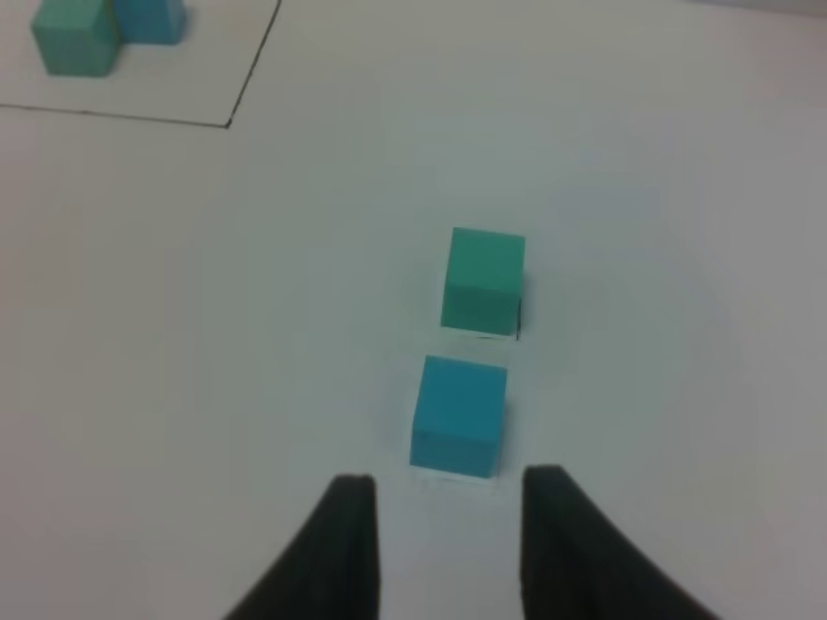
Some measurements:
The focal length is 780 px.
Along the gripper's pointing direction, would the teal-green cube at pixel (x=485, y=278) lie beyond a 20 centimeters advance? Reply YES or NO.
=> YES.
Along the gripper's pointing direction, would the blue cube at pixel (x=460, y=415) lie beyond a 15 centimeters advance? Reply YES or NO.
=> YES.
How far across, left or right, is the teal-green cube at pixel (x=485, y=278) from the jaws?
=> 4.3 centimeters to the right.
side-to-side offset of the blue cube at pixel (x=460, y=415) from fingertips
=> 2.5 centimeters to the right.
